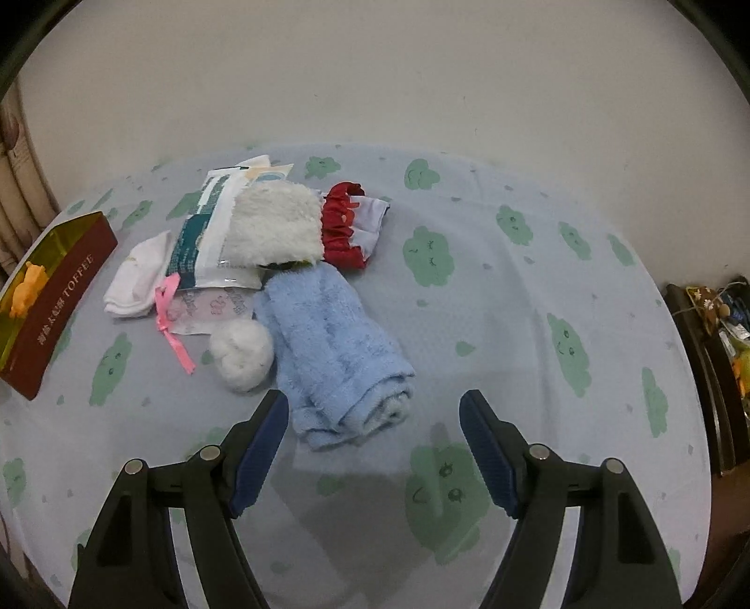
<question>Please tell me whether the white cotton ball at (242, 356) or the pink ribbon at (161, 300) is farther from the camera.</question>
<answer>The pink ribbon</answer>
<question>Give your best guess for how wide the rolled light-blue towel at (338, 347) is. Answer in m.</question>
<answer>0.064 meters</answer>
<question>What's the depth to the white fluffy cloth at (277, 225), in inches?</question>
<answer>6.2 inches</answer>
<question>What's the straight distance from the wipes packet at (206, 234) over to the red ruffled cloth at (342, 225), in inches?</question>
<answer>4.3 inches</answer>
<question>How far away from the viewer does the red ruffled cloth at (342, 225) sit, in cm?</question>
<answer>21.7 centimeters</answer>
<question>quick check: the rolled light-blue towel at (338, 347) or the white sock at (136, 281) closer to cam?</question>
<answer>The rolled light-blue towel</answer>
